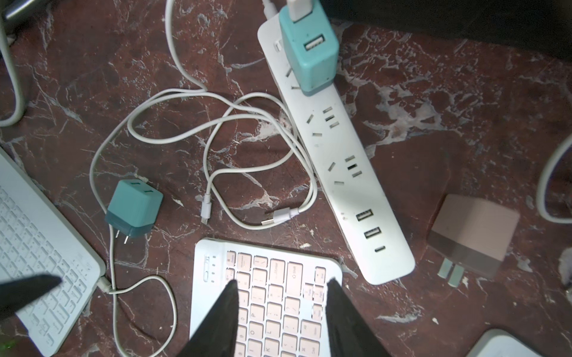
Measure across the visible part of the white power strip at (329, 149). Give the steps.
Real size ≈ 4.0 cm
Edge pixels: (310, 158), (358, 137)
Size in the image = √((358 − 310)² + (158 − 137)²) = 52 px
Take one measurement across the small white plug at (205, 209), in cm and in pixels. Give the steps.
Real size ≈ 3.1 cm
Edge pixels: (204, 224), (208, 193)
Size in the image = √((208 − 204)² + (224 − 193)²) = 31 px
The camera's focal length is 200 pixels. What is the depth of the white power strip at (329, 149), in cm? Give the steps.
Depth = focal length × real size ÷ size in the image = 200 × 4.0 ÷ 52 = 15.4 cm
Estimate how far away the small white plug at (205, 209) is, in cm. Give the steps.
Depth = focal length × real size ÷ size in the image = 200 × 3.1 ÷ 31 = 20.0 cm
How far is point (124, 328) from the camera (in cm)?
23.9
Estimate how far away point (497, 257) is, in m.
0.129
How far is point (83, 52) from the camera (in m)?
0.245
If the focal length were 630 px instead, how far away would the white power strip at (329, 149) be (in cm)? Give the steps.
Depth = focal length × real size ÷ size in the image = 630 × 4.0 ÷ 52 = 48.5 cm
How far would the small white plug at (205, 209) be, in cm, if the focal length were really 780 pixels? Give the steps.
Depth = focal length × real size ÷ size in the image = 780 × 3.1 ÷ 31 = 78.0 cm
